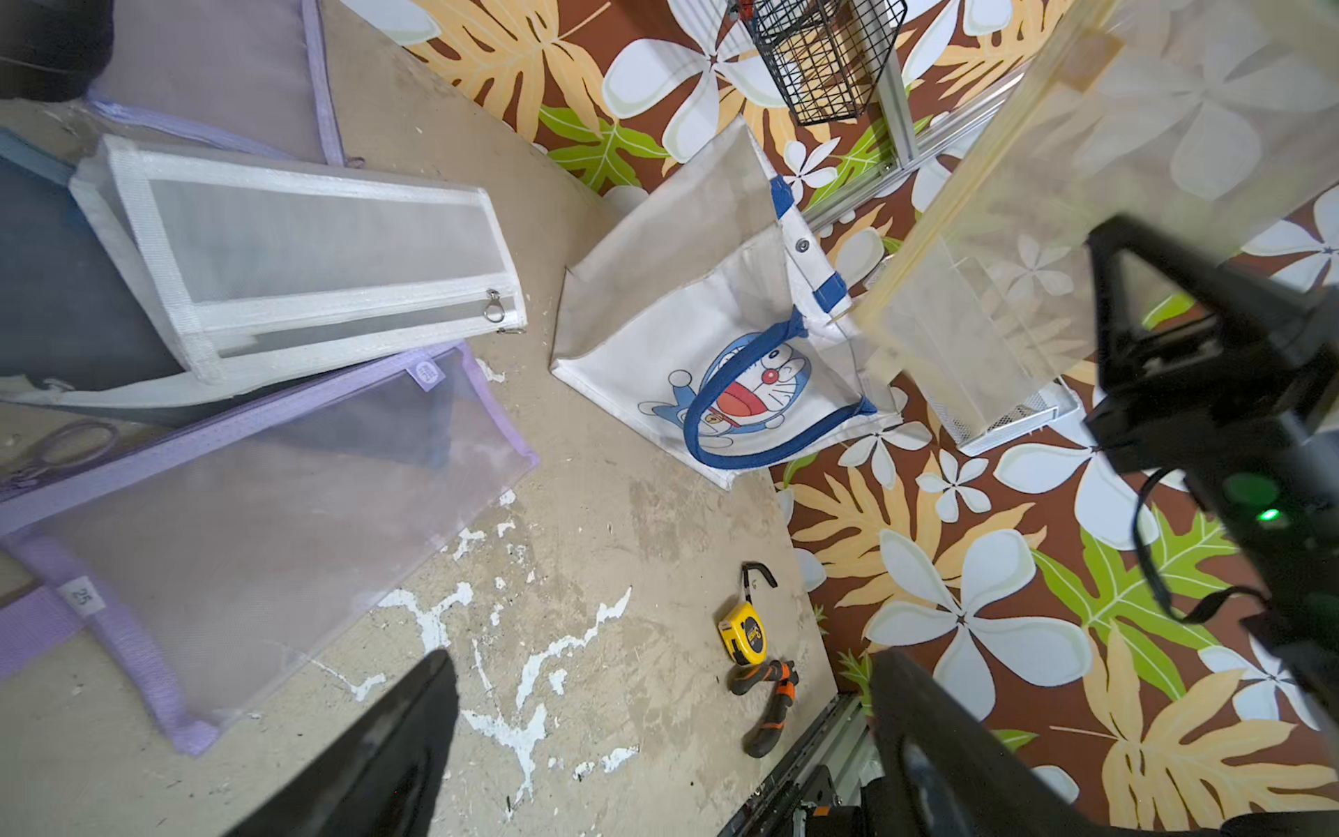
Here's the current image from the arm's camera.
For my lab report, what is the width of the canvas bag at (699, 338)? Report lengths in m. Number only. 0.308
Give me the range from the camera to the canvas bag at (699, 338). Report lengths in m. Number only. 0.423
